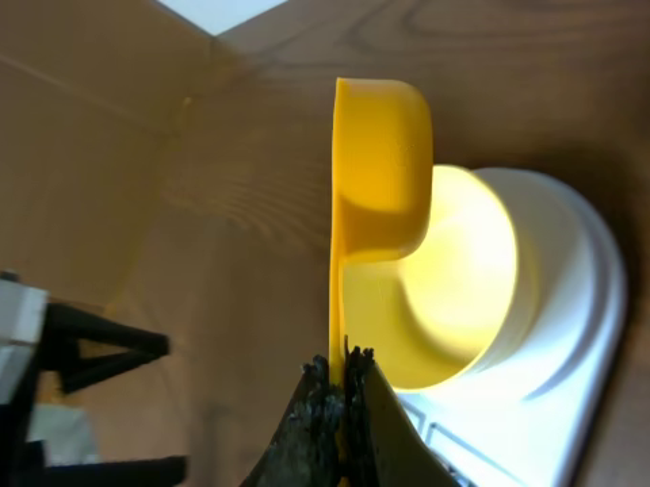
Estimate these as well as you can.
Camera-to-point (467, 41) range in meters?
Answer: 0.360
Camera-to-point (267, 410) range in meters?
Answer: 0.425
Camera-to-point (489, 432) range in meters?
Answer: 0.236
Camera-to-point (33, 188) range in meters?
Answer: 0.785
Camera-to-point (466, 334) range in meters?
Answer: 0.241
